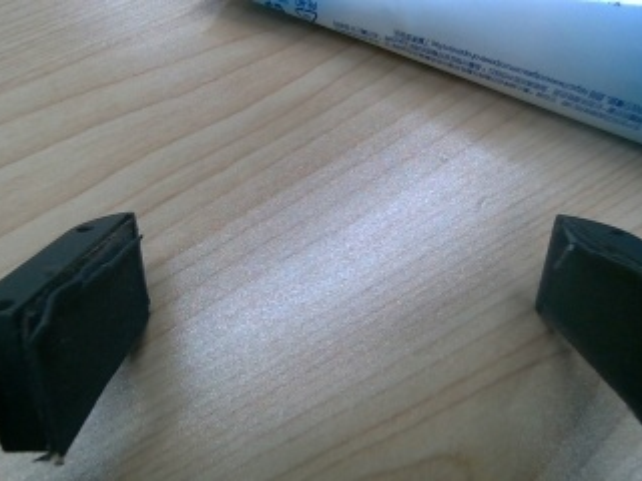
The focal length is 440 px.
> please estimate depth for the spot at pixel (478, 113)
Use inches. Roughly is fine. Answer in JSON.
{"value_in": 5}
> please estimate depth for the spot at pixel (89, 391)
Use inches. Roughly is fine. Answer in JSON.
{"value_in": 3}
> please estimate depth for the spot at pixel (592, 387)
Use inches. Roughly is fine. Answer in JSON.
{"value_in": 4}
